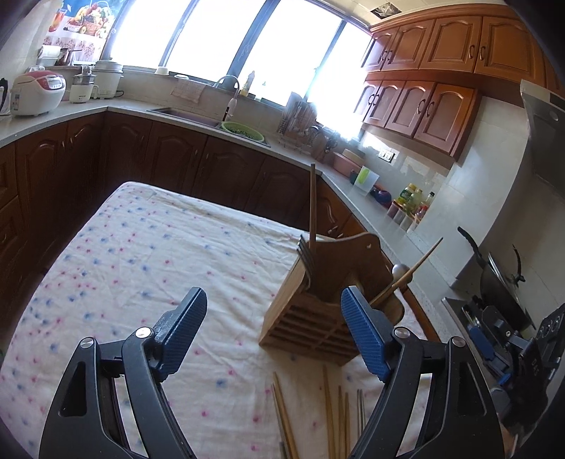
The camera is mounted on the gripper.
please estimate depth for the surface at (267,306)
33 centimeters.
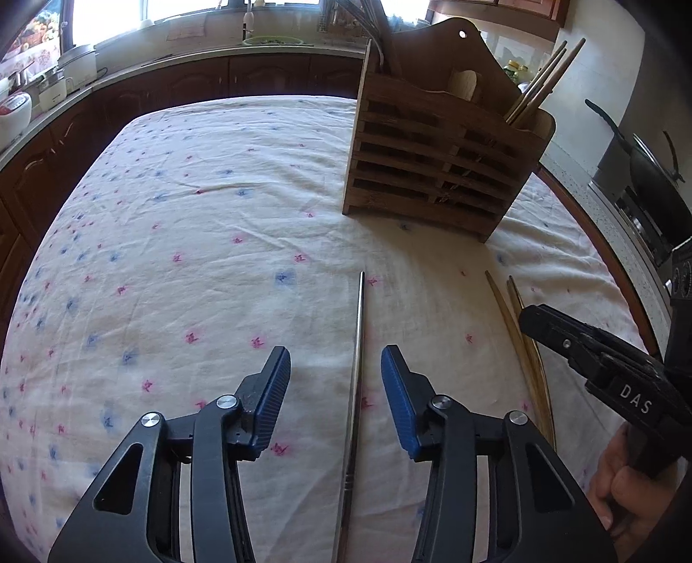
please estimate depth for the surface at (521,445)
5 centimeters.
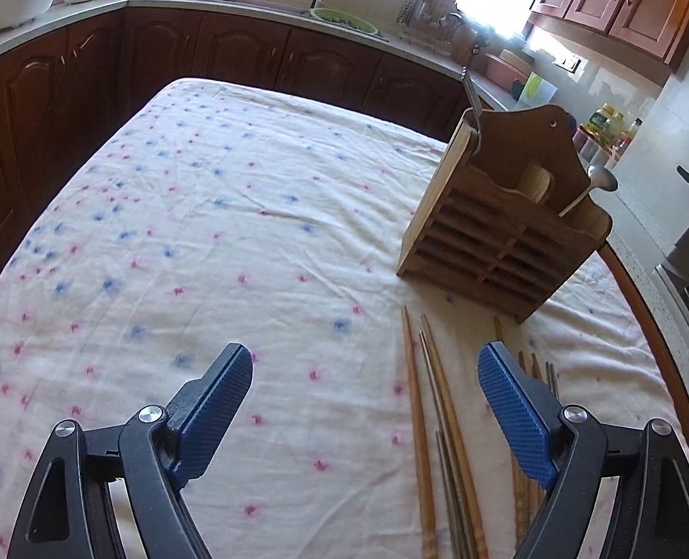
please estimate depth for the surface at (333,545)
14 centimeters.
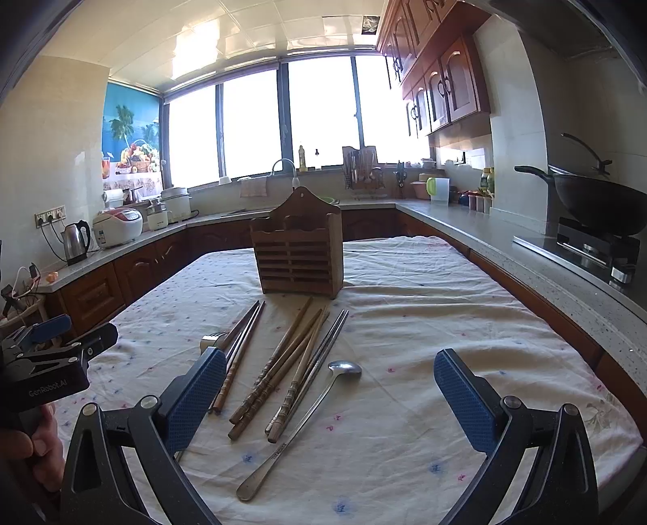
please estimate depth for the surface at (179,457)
14 centimeters.
